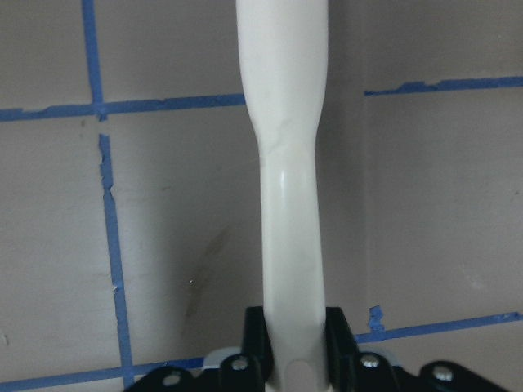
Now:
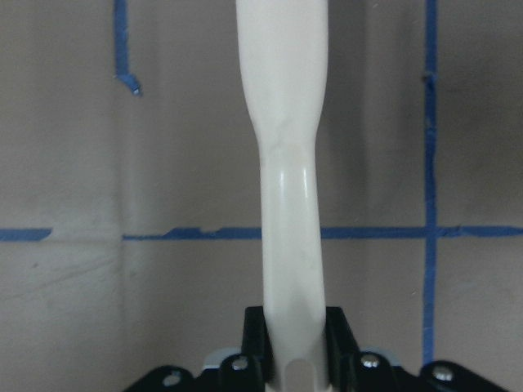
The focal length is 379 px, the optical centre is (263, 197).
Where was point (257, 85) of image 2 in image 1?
moved
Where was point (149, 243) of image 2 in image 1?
[382, 98]
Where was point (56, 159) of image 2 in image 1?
hidden
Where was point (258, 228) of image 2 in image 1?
[467, 79]
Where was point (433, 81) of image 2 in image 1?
out of view
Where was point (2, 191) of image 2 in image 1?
hidden
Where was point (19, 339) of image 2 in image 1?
hidden
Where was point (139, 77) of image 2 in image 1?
out of view
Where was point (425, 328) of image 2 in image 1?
out of view
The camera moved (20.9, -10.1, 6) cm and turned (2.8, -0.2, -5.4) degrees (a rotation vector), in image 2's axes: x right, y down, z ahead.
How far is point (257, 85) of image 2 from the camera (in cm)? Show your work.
In image 1: it moved, so can't triangulate
Depth by eye: about 15.5 cm
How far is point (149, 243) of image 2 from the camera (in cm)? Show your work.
In image 1: (382, 98)
Lens distortion: small
Corrected for the turn = (382, 98) rotated by (-2.8, 0.2, 5.4) degrees = (390, 129)
Shift in x = 390 - 149 = 241 px
Pixels from centre = 390 - 263 = 127 px
Depth = (focal length * move right - pixels from centre * move ahead) / shift = (379 * 20.9 - 127 * 6) / 241 = (7921.1 - 762) / 241 = 7159.1 / 241 = 29.7 cm
